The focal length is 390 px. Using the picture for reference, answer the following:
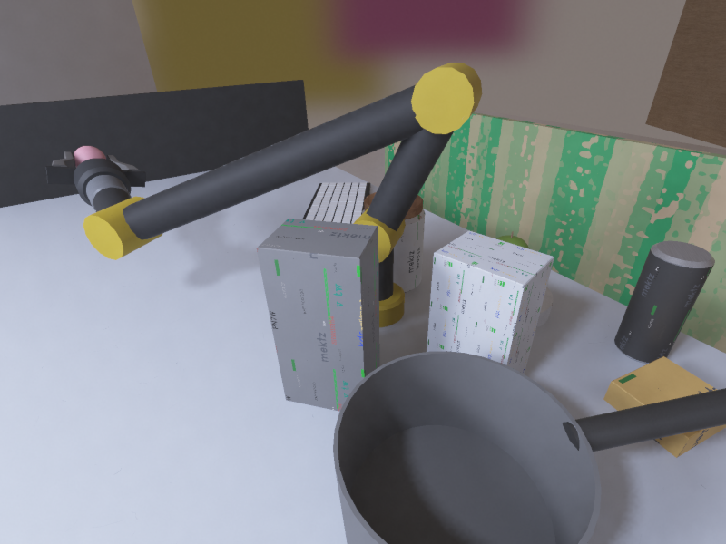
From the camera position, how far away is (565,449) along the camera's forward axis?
28.1cm

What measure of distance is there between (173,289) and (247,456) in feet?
1.12

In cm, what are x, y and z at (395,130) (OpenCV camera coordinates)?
(3.1, -13.6, 37.2)

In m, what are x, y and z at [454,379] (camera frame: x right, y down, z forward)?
(0.081, 0.096, 0.346)

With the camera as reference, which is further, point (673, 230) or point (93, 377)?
point (673, 230)

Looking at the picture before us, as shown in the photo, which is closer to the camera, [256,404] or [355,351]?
[355,351]

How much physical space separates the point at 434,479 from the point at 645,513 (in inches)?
6.50

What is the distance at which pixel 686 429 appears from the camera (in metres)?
0.26

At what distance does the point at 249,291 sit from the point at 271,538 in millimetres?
360

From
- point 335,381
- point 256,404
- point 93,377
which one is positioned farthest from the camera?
point 93,377

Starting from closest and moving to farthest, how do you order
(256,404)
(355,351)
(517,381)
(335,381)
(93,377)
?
(517,381) → (355,351) → (335,381) → (256,404) → (93,377)

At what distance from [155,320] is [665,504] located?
0.59 meters

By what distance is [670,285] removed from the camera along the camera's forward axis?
15.37 inches

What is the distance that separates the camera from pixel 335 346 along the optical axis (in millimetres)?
353

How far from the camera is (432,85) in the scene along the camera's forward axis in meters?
0.35

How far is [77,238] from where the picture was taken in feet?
2.57

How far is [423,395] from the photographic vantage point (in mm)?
357

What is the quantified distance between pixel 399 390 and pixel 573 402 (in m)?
0.20

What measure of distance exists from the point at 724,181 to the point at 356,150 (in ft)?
2.23

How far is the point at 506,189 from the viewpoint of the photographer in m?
1.05

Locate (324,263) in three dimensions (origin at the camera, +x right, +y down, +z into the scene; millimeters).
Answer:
(-31, -7, 309)

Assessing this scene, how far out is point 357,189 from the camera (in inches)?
36.50

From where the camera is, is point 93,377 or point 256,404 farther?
point 93,377
